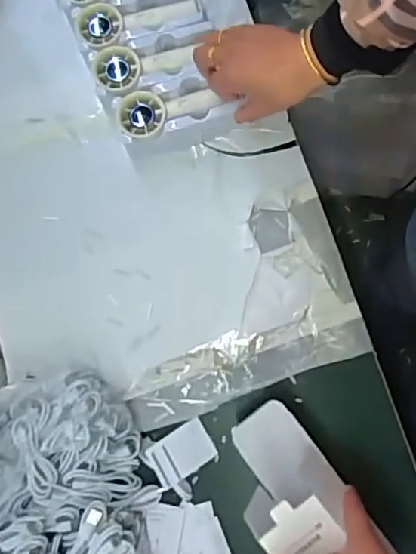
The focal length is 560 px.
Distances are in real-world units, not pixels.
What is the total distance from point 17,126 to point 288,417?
474 mm

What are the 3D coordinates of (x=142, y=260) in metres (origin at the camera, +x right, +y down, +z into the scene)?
(-0.077, -0.024, 0.674)

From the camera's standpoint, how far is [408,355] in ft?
4.343

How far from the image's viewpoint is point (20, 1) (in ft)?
2.357

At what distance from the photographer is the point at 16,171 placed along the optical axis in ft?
2.278

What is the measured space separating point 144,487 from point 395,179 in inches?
32.61

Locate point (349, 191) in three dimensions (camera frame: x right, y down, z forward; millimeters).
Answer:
(313, -194, 1200)

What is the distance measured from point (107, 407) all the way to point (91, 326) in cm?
9.6

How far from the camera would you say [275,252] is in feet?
2.141

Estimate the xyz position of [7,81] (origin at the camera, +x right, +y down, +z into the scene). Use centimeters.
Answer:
(-26.1, -25.8, 70.7)

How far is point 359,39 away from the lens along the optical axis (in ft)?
1.479

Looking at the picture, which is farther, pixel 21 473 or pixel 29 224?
pixel 29 224

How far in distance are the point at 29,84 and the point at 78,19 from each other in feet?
0.365

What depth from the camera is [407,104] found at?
3.175 feet

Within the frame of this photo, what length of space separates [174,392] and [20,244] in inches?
10.02

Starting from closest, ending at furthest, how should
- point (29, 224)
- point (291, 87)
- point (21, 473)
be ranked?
point (291, 87) → point (21, 473) → point (29, 224)

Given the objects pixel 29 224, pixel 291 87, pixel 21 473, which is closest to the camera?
pixel 291 87

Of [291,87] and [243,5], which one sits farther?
[243,5]

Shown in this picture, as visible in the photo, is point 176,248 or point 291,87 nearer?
point 291,87

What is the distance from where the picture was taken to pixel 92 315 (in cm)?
67.3

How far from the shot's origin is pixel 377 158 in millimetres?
1134

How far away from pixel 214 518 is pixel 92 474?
13.9 centimetres

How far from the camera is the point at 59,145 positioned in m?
0.691
